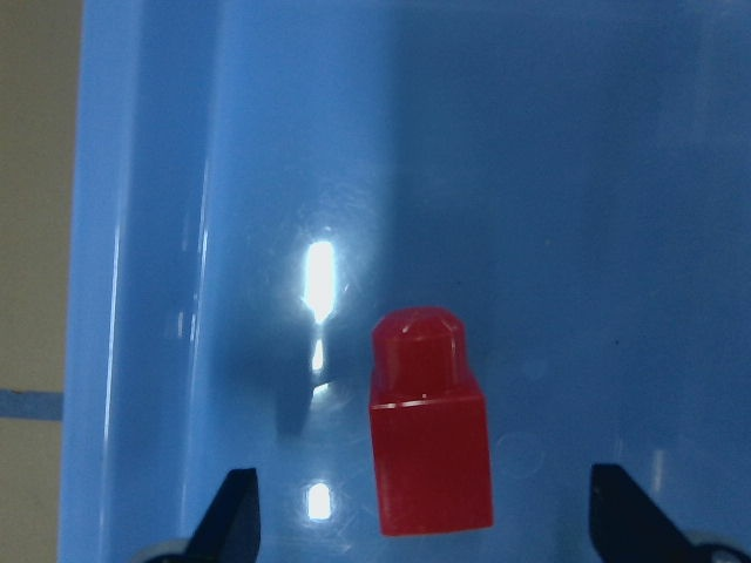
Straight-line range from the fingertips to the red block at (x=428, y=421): 2.7 cm.
